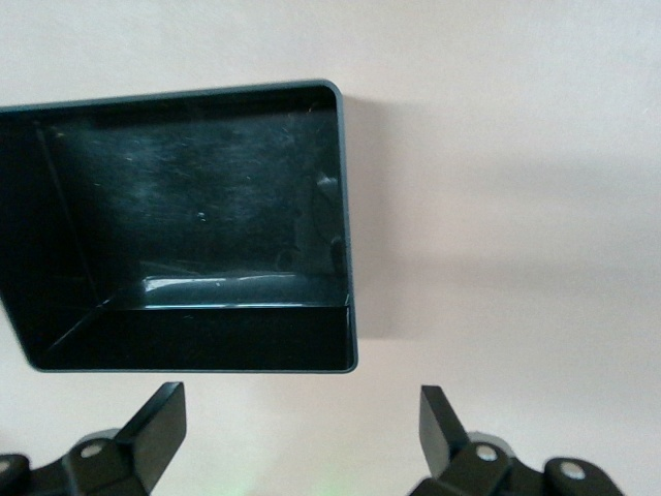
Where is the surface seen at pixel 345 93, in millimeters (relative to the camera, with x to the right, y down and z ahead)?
(11, -138, 353)

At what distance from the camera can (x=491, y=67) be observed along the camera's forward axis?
1.098 feet

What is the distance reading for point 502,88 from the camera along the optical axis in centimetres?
34.0

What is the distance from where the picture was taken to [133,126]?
375 millimetres

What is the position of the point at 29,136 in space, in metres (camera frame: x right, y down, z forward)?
(-0.285, -0.106, 0.372)

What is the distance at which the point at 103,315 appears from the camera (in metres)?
0.439

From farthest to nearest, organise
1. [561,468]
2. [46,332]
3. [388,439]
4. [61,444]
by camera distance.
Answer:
[61,444] > [388,439] > [46,332] > [561,468]

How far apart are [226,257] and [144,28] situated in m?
0.222

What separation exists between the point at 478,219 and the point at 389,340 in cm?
16.1

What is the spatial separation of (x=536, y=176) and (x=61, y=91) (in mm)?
451

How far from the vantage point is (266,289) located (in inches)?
16.91

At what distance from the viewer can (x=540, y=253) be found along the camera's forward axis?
15.34 inches

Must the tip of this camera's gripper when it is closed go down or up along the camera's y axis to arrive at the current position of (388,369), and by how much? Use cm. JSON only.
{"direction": "down", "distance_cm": 7.7}

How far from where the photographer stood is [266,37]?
34.2cm

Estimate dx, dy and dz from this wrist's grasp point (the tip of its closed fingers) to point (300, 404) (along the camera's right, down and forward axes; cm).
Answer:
(-3.0, 12.9, 32.2)

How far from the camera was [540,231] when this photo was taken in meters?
0.382

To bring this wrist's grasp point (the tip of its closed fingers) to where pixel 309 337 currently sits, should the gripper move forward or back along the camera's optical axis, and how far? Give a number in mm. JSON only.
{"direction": "forward", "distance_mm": 210}

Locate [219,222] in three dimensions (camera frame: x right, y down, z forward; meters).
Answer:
(-0.116, -0.027, 0.407)

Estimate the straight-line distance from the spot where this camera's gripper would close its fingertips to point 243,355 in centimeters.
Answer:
20.4

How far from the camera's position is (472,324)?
16.71 inches

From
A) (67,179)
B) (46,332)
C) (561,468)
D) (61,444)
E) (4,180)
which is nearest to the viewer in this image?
(561,468)

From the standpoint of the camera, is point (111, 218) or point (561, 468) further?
point (111, 218)

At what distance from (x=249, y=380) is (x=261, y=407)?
4.2 centimetres

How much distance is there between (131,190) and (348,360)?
0.273 meters

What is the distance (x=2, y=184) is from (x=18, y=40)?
0.135 m

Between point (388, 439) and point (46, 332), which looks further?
point (388, 439)

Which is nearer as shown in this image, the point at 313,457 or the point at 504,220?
the point at 504,220
